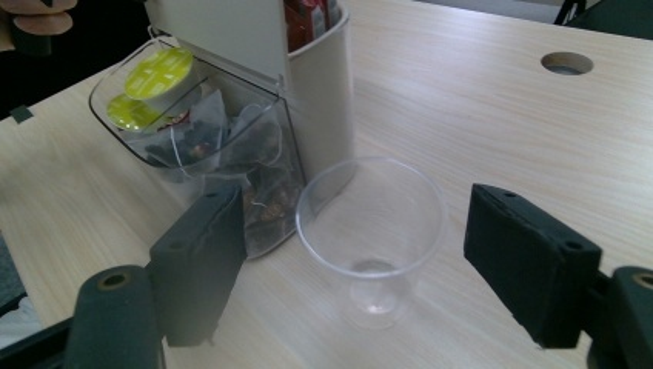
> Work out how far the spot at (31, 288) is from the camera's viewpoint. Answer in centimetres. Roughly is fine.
27 centimetres.
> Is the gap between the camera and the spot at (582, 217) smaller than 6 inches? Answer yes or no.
No.
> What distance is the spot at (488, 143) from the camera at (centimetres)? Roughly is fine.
30 centimetres.
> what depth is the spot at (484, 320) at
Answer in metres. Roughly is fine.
0.20 metres.
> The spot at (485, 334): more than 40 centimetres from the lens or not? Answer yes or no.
No.
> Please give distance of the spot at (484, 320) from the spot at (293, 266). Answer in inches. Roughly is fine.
5 inches.
